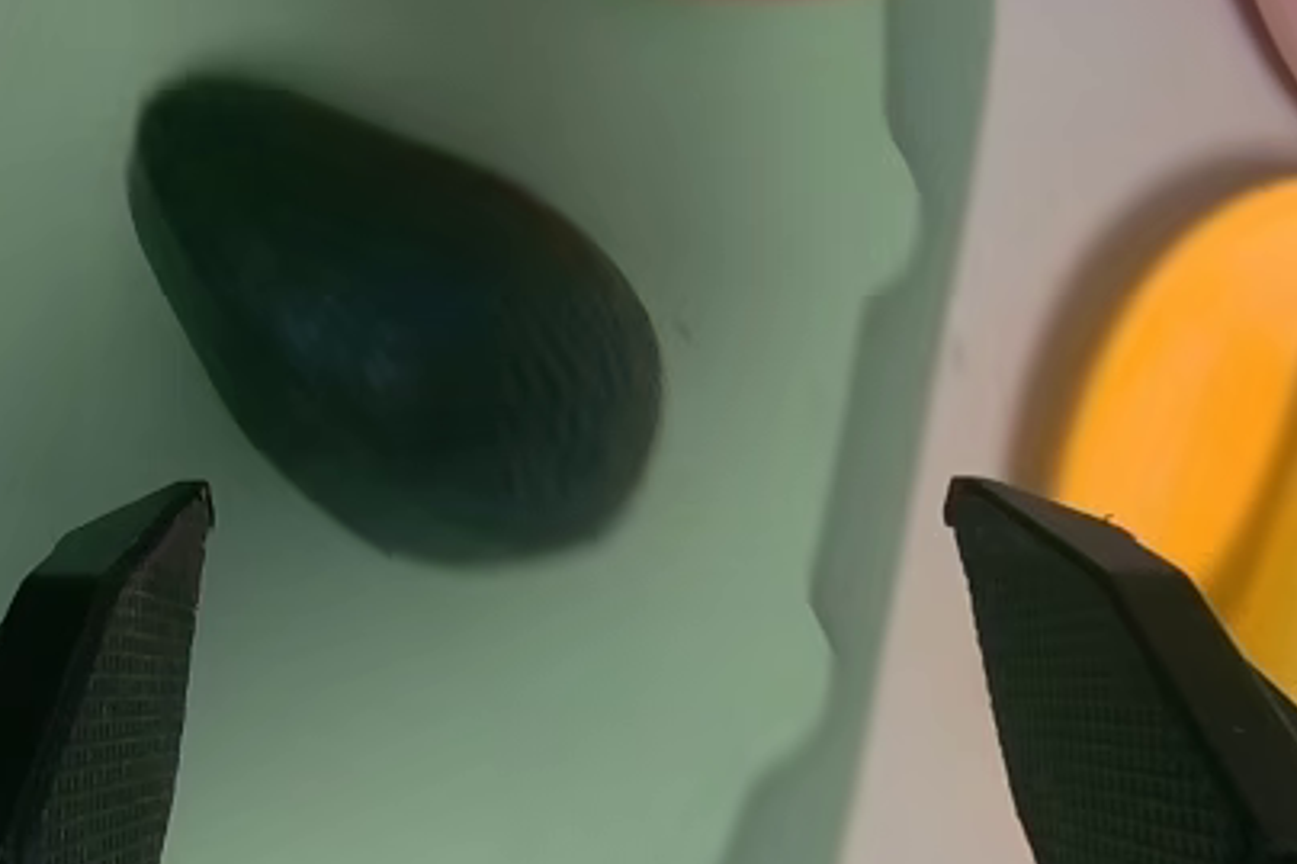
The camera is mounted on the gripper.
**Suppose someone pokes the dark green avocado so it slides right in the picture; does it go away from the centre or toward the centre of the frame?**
toward the centre

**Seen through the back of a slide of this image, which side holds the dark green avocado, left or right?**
right

